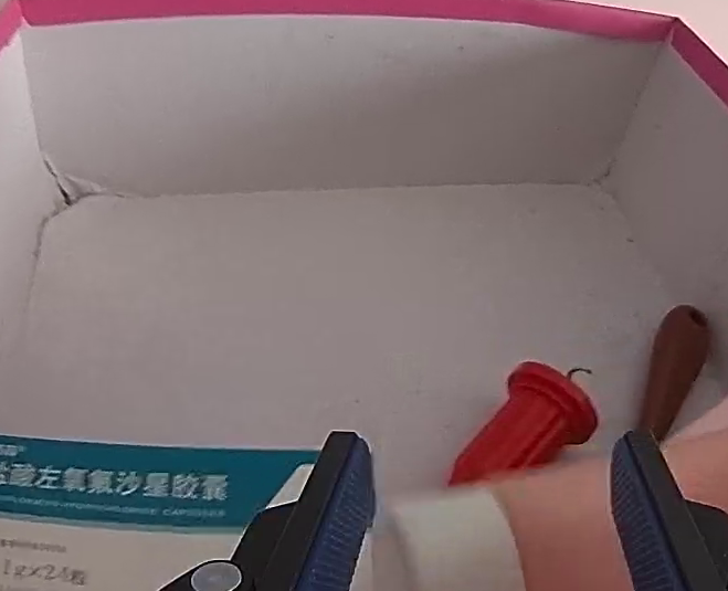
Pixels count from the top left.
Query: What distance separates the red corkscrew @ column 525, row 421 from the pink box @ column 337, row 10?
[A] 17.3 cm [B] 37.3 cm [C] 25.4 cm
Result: [A]
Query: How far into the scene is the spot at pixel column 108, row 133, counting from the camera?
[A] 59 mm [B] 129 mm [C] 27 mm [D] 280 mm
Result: [D]
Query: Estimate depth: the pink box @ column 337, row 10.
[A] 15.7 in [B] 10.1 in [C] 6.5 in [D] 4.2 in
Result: [B]
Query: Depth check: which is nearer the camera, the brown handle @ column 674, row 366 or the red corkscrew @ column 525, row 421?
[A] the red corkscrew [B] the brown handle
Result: [A]
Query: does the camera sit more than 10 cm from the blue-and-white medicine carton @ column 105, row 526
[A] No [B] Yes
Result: [B]
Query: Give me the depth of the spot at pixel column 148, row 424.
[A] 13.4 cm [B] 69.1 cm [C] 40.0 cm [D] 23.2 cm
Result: [D]
